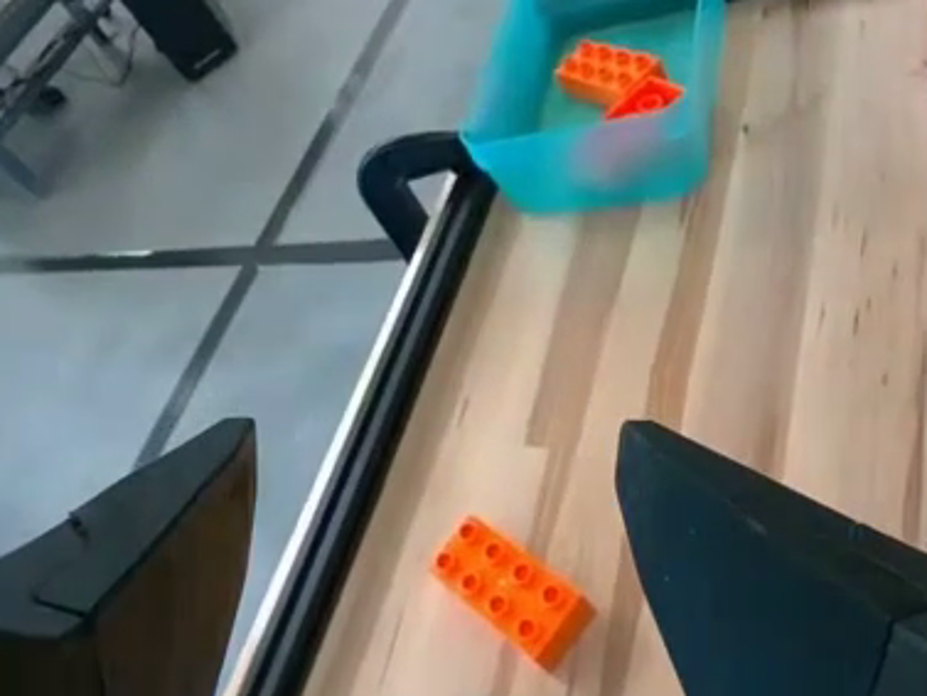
The block @ (534, 608), length end to end, in cm?
Answer: 6.6
In this image, is the block @ (534, 608) narrower than 2 cm?
Answer: No
